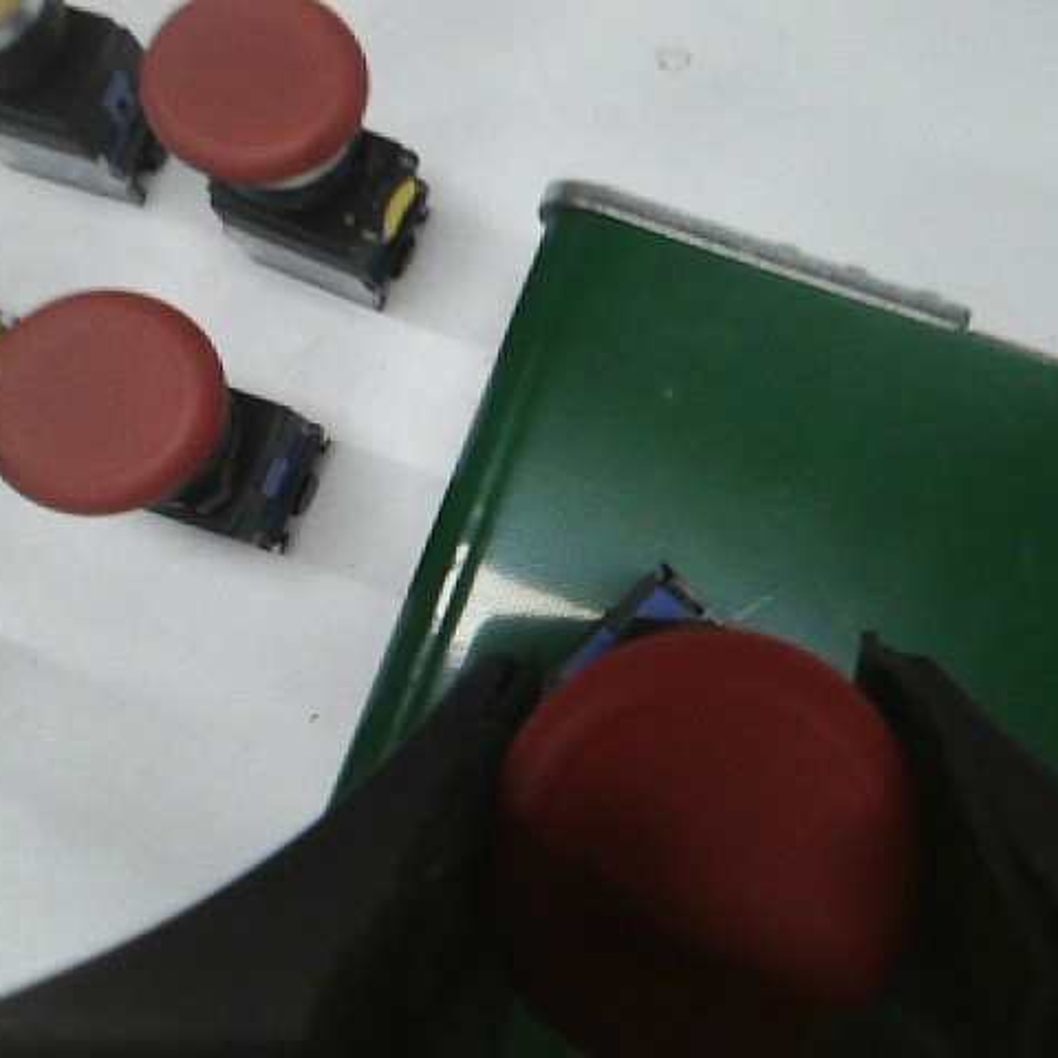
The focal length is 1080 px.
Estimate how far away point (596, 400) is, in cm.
18.8
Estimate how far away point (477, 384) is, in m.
0.255
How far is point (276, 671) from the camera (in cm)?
23.7
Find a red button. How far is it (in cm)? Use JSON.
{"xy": [104, 386], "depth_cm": 17.3}
